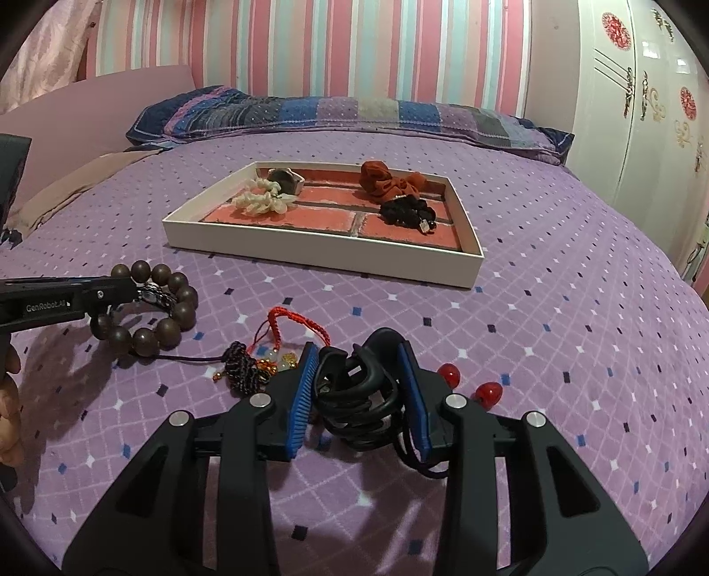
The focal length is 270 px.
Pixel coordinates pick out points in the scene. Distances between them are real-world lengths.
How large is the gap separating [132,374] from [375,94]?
1.753m

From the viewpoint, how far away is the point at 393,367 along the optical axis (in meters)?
0.112

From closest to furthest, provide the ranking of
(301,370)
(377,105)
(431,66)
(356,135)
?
1. (301,370)
2. (356,135)
3. (377,105)
4. (431,66)

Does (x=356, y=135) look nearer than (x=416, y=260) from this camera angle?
No

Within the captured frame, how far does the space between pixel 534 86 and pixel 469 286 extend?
5.659 ft

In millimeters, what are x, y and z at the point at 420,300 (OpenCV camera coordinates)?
(54, 15, 218)

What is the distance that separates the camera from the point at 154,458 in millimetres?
48

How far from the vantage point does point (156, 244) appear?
0.271 m

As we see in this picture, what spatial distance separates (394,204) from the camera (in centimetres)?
32.9

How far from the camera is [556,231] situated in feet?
1.132

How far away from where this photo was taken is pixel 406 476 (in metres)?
0.107

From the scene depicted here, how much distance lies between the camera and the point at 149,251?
0.847ft

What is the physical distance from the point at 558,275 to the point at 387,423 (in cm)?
27.7

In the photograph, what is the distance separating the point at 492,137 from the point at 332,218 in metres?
0.993

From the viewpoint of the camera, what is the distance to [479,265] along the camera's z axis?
8.50 inches

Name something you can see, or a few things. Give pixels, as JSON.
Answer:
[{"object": "red cord bracelet", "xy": [298, 319]}]

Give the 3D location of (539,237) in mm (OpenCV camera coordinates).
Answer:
(265, -64, 322)

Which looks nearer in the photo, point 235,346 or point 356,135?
point 235,346
